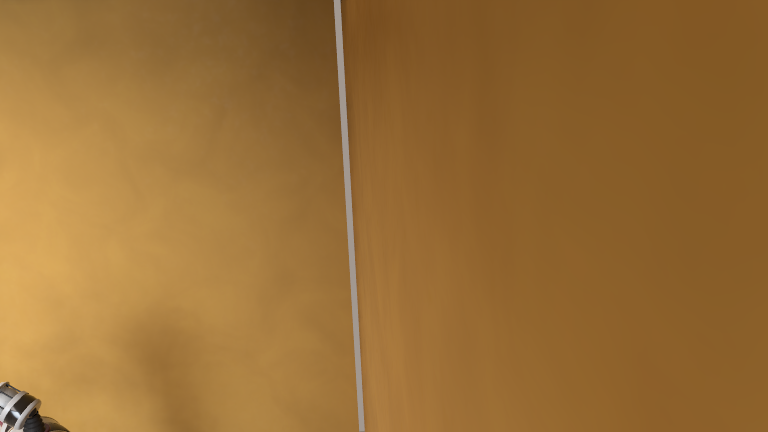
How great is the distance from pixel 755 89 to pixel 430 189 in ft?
1.84

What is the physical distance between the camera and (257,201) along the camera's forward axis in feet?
10.20

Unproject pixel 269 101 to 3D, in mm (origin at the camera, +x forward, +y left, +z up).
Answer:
(2984, 603, 603)

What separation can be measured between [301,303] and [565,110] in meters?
3.08

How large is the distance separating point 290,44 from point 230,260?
122.1cm

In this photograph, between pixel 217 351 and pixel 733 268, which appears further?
pixel 217 351

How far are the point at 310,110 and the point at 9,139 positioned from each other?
5.035 ft

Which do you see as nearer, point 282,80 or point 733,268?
point 733,268

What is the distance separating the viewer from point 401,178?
3.316 ft

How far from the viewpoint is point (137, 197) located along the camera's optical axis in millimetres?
3033

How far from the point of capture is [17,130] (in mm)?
2886

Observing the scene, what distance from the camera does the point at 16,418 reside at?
2084 millimetres

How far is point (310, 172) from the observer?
122.04 inches

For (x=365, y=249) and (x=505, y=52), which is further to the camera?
(x=365, y=249)

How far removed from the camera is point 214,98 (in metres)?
2.95

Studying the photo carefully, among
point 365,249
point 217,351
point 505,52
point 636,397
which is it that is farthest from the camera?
point 217,351

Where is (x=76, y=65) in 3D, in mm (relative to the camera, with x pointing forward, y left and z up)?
(2841, 1541, 754)

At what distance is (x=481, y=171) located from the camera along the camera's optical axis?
48.3 cm

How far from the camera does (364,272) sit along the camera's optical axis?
8.029 ft

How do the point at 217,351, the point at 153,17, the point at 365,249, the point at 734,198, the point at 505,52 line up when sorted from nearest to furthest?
the point at 734,198, the point at 505,52, the point at 365,249, the point at 153,17, the point at 217,351

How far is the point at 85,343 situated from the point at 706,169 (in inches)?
140.83

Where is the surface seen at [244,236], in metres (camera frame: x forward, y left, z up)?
(3.148, 0.775, -0.114)

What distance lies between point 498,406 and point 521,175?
0.21 m
